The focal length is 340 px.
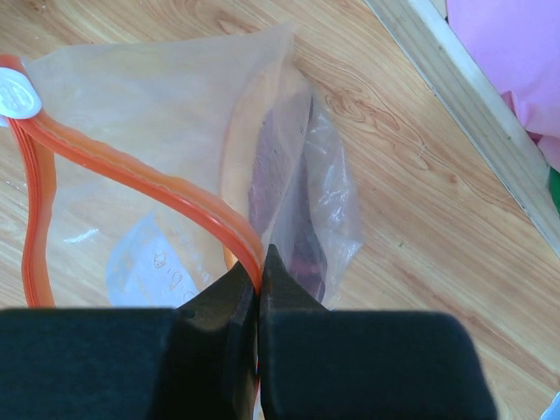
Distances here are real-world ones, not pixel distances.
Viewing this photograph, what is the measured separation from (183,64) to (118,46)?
0.061 m

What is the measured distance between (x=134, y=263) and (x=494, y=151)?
38.2cm

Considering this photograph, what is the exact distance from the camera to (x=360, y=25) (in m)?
0.335

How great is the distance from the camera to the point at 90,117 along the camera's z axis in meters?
0.337

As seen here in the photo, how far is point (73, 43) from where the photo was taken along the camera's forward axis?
1.026 feet

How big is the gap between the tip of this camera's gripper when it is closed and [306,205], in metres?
0.224

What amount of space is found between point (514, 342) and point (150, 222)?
42.8 centimetres

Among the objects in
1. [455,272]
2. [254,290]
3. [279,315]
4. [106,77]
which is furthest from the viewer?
[455,272]

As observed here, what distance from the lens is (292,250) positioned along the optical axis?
36.3 cm

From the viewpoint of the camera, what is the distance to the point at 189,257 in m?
0.358

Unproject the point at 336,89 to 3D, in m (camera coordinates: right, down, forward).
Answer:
(0.059, -0.118, 0.339)

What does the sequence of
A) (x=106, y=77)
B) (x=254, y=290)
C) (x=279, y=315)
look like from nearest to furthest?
(x=279, y=315) → (x=254, y=290) → (x=106, y=77)

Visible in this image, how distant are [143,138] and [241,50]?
0.442 ft

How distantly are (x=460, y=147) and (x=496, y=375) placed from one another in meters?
0.268

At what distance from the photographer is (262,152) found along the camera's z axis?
0.357 meters

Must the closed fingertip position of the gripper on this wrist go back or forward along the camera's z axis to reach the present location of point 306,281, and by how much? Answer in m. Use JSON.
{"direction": "forward", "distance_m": 0.214}

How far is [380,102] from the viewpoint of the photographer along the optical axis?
0.345 m

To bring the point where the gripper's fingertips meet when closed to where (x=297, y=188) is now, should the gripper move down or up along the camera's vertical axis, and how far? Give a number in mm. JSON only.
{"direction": "up", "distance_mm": 40}

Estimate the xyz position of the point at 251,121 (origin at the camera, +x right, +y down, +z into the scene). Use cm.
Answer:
(-2.7, -9.1, 35.6)

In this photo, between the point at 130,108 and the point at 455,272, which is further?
the point at 455,272

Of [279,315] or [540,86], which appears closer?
[279,315]

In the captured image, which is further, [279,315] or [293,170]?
[293,170]

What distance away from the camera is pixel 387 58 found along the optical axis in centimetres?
34.1

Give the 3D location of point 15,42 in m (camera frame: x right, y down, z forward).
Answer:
(-0.238, -0.150, 0.307)

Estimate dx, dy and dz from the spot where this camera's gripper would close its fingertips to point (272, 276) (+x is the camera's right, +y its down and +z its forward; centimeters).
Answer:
(0.5, 0.1, -4.6)

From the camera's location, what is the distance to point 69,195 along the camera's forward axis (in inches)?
12.79

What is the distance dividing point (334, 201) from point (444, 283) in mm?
154
